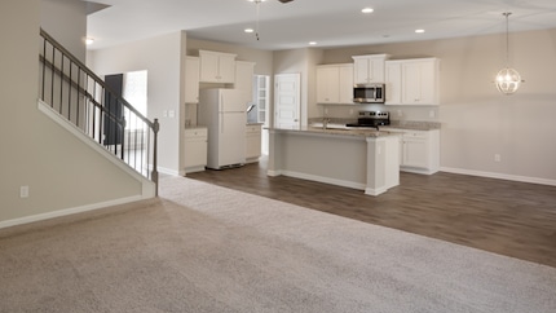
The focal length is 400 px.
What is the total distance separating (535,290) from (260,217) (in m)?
2.72

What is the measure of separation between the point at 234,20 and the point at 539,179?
5.87 meters

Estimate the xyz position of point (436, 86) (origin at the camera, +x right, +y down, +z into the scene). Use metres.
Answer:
(3.09, -1.39, 8.03)

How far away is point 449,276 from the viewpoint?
3.29m

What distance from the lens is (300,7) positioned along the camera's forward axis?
535 cm

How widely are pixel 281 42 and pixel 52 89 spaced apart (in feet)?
16.1

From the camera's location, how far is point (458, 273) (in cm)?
335

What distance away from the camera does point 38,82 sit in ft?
14.2

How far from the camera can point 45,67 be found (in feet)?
16.0

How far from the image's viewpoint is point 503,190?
6.56m

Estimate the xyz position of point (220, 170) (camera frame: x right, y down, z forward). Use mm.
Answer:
(-1165, 270, 8048)

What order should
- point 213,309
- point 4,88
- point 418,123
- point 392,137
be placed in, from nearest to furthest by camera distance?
1. point 213,309
2. point 4,88
3. point 392,137
4. point 418,123

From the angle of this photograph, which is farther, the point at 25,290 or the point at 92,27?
the point at 92,27

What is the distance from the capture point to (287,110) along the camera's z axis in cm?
991

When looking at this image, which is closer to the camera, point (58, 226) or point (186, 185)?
point (58, 226)

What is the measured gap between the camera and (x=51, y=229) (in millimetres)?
4247

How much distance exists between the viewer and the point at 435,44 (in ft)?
26.6

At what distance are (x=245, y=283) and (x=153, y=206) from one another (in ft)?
8.57

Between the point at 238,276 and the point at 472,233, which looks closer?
the point at 238,276

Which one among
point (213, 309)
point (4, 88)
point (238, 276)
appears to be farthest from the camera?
point (4, 88)

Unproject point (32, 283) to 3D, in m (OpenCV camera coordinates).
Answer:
(-1.85, 0.96, 2.98)

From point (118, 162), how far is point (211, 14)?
8.19 feet

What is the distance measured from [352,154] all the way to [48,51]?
4.54 m
